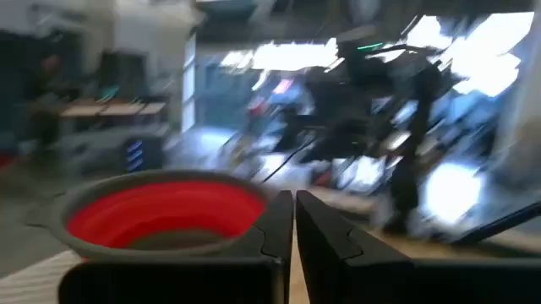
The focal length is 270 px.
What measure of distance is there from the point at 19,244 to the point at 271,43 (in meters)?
3.482

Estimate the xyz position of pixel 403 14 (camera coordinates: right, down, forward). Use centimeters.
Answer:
(162.2, -173.6, 335.5)

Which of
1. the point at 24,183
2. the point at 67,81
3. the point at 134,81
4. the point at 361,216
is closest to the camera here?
the point at 361,216

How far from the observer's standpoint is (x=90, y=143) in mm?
3424

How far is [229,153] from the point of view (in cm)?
398.6

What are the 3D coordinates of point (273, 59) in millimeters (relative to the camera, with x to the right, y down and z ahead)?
(15, -1369, 3920)

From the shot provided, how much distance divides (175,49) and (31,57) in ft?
5.628

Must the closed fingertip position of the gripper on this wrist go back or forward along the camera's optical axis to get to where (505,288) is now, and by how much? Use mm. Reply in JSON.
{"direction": "back", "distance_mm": 74}

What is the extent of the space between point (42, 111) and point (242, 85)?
2489 millimetres

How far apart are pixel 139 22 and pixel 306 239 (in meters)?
4.559

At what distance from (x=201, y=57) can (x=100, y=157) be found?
205.8cm

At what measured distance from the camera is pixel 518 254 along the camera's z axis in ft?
1.995

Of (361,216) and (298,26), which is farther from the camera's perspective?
(298,26)

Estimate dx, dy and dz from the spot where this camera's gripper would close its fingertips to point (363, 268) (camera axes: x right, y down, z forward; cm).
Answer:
(0.7, 0.2, -6.0)

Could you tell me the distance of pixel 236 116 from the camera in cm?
416.3

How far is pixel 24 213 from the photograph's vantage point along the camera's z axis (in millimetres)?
2381

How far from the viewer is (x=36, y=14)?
3127 mm

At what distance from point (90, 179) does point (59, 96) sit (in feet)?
3.515

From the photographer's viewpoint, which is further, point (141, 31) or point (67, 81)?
point (141, 31)

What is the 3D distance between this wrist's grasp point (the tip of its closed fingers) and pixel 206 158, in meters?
4.084

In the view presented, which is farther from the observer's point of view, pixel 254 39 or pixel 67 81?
pixel 254 39

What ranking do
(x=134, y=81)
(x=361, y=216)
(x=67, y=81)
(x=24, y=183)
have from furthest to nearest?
1. (x=134, y=81)
2. (x=67, y=81)
3. (x=24, y=183)
4. (x=361, y=216)

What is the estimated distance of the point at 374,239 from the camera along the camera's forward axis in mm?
66

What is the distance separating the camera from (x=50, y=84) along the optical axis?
3.249 metres

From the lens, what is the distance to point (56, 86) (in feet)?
10.766

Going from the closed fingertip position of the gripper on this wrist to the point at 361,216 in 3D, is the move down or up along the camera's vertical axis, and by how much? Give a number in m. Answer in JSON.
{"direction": "down", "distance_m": 0.150}

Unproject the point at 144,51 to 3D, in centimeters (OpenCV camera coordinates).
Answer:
(-182.3, -148.9, 389.1)
